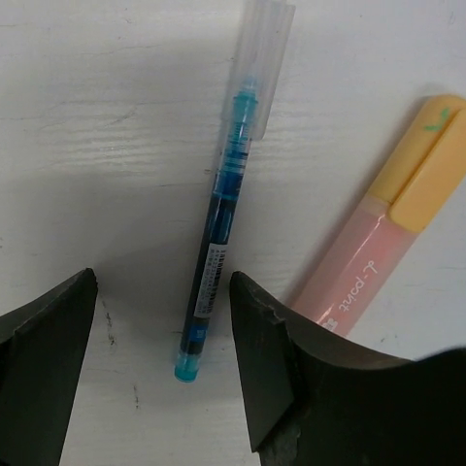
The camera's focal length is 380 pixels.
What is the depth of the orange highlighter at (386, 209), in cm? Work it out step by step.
Actual span ≈ 2.1 cm
Edges: (366, 195), (420, 232)
Span in the image = √((420 - 366)² + (232 - 195)²) = 65 px
Depth = focal length × actual span / span in the image = 380 × 2.1 / 65 = 12.3 cm
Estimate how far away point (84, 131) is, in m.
0.136
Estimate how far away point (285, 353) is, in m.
0.075
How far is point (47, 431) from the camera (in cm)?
9.5
